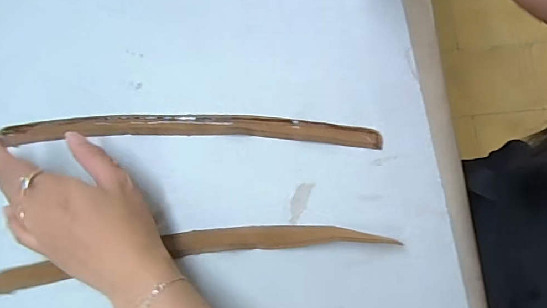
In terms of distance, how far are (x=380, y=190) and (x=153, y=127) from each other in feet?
0.647

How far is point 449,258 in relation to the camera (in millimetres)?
323

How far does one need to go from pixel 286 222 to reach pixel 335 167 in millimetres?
61

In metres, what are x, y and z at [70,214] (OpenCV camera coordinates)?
(-0.135, 0.040, 0.282)

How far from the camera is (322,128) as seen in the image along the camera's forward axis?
35.2 centimetres

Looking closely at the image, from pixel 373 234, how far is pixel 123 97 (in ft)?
0.794

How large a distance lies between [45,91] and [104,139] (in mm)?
71

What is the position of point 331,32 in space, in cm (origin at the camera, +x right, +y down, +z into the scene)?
(5.3, -10.9, 37.8)

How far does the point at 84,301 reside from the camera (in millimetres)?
326

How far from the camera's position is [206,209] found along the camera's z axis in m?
0.341

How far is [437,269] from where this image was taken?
1.057 feet

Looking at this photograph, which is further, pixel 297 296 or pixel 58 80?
pixel 58 80

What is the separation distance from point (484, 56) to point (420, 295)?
40.38 inches

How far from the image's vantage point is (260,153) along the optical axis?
1.149ft

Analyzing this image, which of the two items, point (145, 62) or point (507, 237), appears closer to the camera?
point (507, 237)

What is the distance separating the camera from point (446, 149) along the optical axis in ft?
1.139

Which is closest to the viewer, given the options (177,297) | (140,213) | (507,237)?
(177,297)

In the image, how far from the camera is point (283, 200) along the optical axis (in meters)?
0.340

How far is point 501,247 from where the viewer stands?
0.340 m

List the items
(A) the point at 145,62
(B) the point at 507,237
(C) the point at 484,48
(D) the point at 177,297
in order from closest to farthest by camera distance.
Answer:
(D) the point at 177,297
(B) the point at 507,237
(A) the point at 145,62
(C) the point at 484,48

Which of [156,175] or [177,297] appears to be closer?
[177,297]

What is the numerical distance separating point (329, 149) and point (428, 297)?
0.141 m

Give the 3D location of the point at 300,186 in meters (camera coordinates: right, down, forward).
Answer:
(0.022, 0.027, 0.342)
